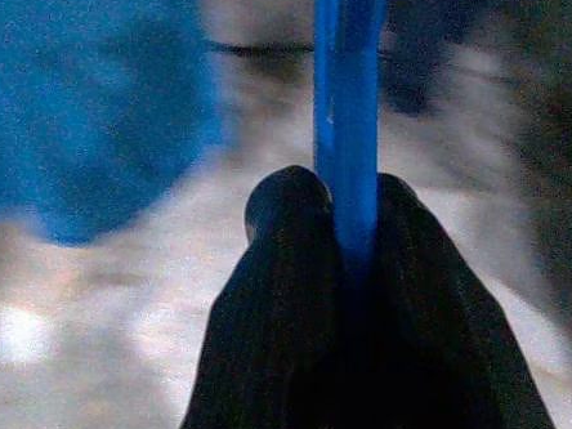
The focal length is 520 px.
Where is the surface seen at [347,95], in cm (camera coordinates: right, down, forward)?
(0.8, -1.5, 6.7)

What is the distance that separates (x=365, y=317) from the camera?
0.07 m

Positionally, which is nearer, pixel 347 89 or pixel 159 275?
pixel 347 89

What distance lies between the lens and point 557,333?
0.80m

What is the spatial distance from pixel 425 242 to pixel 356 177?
13mm

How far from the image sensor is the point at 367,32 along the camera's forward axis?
0.07 meters

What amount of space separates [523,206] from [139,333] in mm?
647

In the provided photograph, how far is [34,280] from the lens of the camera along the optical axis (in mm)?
819

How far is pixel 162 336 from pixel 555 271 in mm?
615

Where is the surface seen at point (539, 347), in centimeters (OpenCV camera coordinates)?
(37.9, 19.8, 78.8)

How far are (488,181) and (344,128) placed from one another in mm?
895

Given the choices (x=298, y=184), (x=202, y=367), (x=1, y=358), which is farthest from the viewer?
(x=1, y=358)

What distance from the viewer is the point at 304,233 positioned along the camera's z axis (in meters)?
0.07

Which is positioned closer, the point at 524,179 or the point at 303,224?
the point at 303,224

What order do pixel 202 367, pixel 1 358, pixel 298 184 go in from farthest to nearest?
pixel 1 358
pixel 298 184
pixel 202 367

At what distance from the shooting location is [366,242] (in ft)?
0.23

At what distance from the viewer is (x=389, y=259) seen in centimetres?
6.6

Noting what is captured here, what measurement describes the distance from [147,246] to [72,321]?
152 mm

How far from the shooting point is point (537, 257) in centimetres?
83.7

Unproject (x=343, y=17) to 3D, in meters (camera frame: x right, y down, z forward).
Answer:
(0.007, -0.025, 0.064)

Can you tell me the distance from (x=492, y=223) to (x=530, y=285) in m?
0.11

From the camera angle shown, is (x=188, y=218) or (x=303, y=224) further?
(x=188, y=218)

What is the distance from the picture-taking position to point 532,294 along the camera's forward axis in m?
0.81
